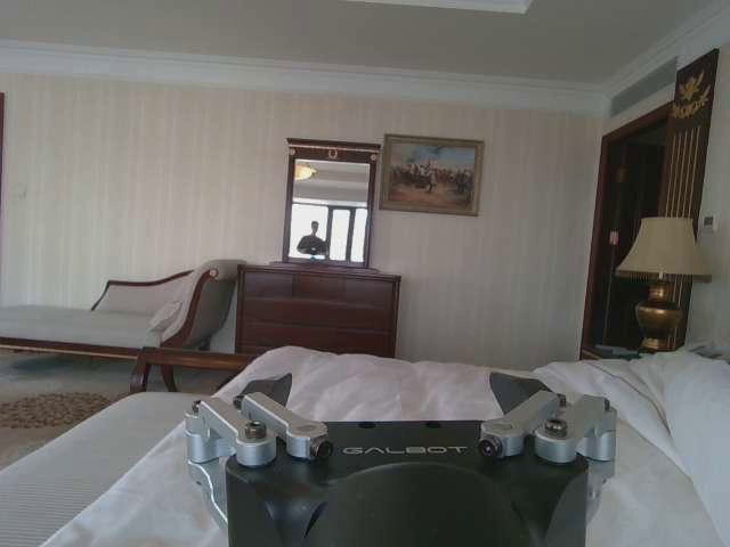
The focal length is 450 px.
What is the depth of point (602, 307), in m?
3.52
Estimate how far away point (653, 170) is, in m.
3.28
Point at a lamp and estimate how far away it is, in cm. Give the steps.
Position in the image: (665, 255)
Endpoints: (644, 218), (679, 322)
Size in pixels = sqrt((679 - 644)**2 + (322 - 218)**2) = 110 px
Actual size ~ 57.0 cm
Depth = focal length * actual size / size in pixels = 450 * 57.0 / 110 = 233.2 cm
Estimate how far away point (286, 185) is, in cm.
362.9
